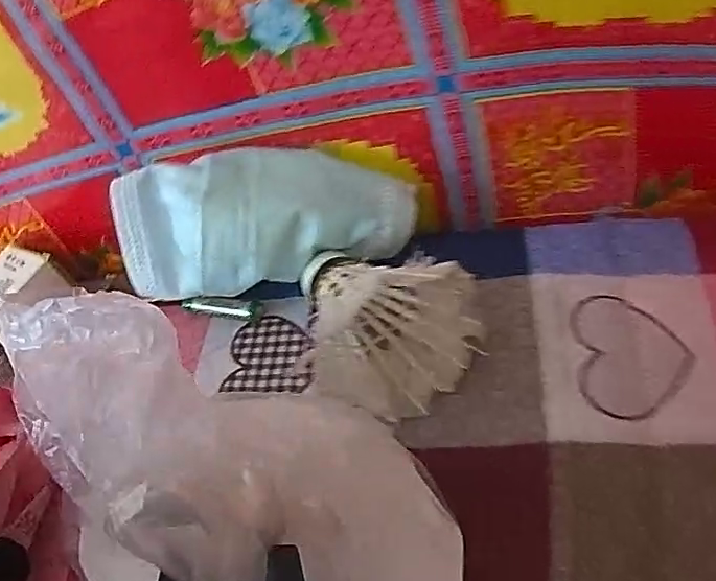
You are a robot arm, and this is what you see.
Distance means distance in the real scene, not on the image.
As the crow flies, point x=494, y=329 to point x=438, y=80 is 4 in.
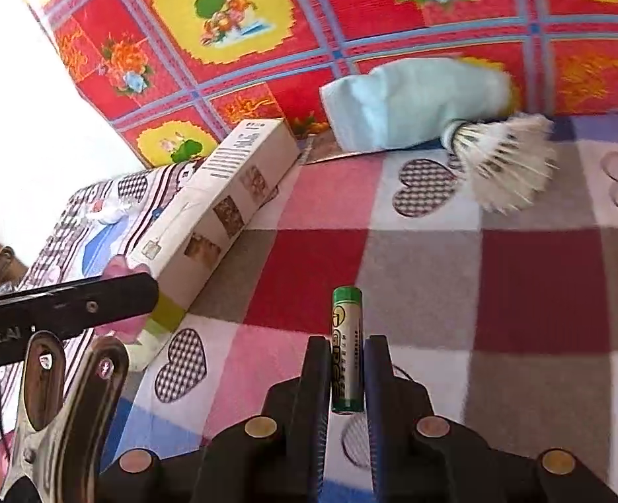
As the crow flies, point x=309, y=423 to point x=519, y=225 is 7 in.
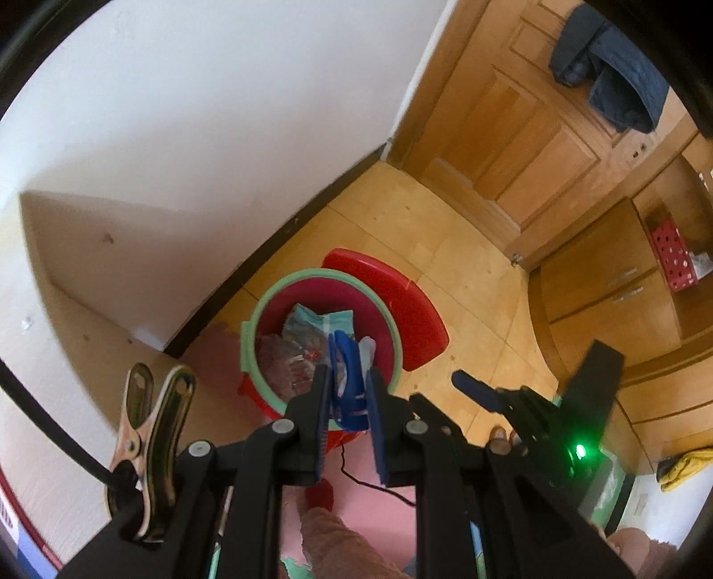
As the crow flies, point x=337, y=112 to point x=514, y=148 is 29 in.
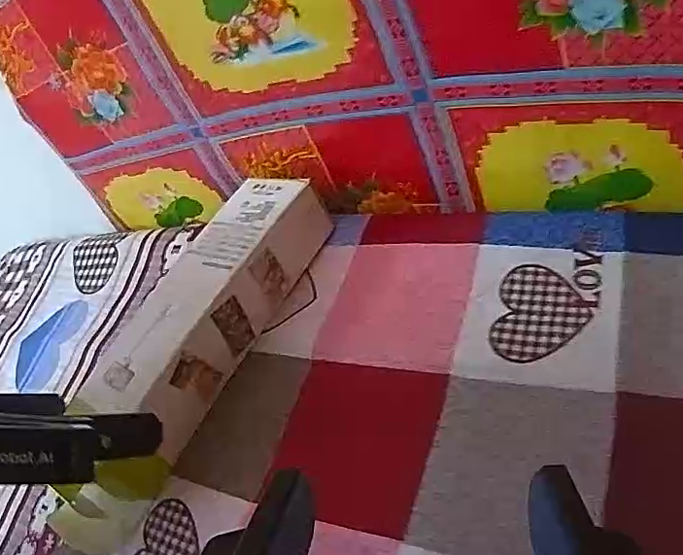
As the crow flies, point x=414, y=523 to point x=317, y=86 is 9 in.
